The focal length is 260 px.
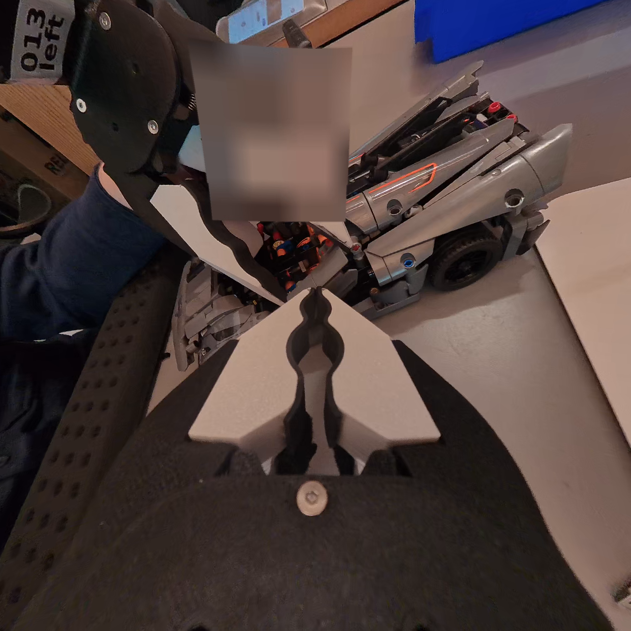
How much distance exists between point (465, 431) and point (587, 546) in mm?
114

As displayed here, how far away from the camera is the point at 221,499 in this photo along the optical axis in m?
0.05

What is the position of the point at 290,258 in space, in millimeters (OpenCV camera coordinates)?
(-18, -41, 193)

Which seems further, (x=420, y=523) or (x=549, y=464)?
(x=549, y=464)

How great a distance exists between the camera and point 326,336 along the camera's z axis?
0.344ft

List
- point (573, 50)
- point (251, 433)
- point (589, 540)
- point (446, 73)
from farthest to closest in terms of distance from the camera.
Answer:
1. point (446, 73)
2. point (573, 50)
3. point (589, 540)
4. point (251, 433)

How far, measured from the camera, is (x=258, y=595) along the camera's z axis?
39 millimetres

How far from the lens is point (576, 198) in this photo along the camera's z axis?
0.17 meters

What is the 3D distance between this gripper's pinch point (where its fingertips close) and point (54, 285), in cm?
32.1

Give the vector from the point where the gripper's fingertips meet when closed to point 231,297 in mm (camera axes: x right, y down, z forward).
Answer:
(-60, 2, 37)

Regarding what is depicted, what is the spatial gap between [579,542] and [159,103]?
0.907ft

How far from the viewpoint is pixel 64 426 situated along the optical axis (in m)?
0.25

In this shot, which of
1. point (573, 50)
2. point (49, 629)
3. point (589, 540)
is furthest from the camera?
point (573, 50)

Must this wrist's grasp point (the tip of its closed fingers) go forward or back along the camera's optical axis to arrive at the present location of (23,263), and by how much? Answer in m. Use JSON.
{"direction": "forward", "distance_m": 0.141}

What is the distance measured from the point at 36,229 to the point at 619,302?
2.132ft

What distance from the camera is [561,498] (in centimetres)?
12.1

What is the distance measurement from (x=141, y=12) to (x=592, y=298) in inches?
10.32

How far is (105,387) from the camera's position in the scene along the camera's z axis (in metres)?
0.25

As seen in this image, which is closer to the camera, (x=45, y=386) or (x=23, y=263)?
(x=23, y=263)

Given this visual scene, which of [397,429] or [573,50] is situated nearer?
[397,429]

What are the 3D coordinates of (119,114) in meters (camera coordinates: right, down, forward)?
(-0.101, -0.103, 0.136)

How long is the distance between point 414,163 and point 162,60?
0.14 m

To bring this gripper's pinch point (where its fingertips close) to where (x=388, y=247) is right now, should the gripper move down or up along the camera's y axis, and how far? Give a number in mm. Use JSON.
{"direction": "up", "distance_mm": 24}

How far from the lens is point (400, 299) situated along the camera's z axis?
18.1 cm

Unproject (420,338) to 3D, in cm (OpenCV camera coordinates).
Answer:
(7.0, 1.6, 17.8)

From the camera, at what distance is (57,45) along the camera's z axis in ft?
0.39

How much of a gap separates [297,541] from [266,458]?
2.9 centimetres
